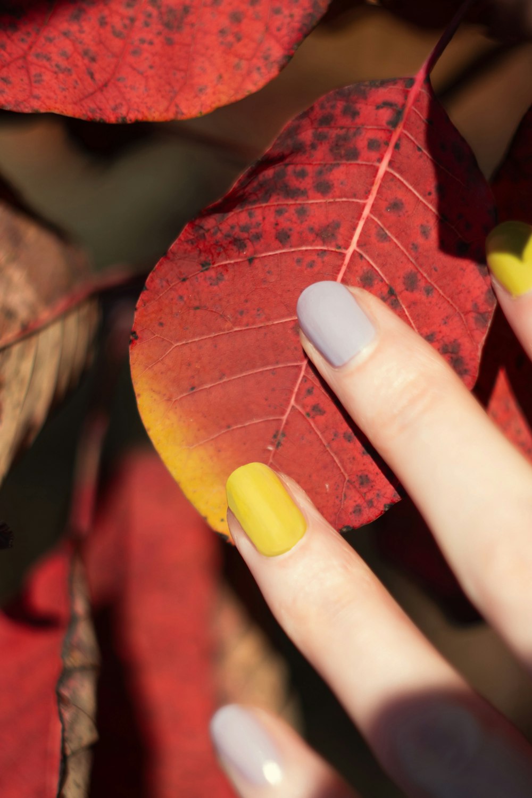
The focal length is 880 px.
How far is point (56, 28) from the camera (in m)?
0.120
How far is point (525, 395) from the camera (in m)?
0.150
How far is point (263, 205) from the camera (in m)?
0.121
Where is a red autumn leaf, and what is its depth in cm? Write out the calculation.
Position in the image: (293, 238)
Endpoints: (182, 487), (437, 104)
Size in the image = √((437 - 182)² + (487 - 104)²) = 460 px
True size ≈ 6.4 cm
Distance = focal length · true size / size in the image = 880 · 6.4 / 460 = 12.2 cm
